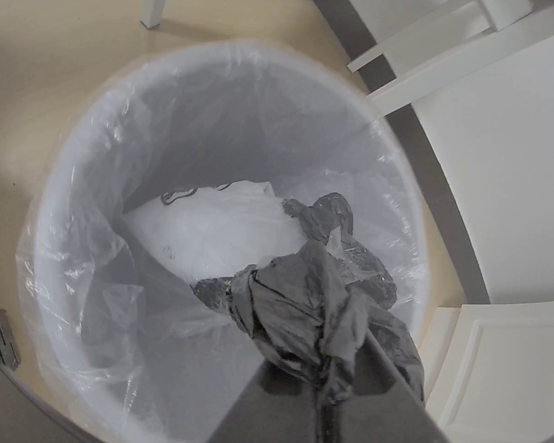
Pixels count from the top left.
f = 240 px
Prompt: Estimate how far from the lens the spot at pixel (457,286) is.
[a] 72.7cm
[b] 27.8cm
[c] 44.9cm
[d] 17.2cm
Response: a

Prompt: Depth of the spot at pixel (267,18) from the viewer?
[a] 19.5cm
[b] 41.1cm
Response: b

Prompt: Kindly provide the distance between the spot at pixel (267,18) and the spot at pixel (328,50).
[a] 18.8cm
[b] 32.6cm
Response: a

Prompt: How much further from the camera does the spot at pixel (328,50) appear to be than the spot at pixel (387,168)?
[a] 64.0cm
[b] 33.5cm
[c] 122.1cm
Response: b

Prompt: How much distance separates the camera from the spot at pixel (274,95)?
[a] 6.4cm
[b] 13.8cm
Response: b

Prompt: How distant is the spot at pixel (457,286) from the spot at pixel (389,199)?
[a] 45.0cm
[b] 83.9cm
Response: b

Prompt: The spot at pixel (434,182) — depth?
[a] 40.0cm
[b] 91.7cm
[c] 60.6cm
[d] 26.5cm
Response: c

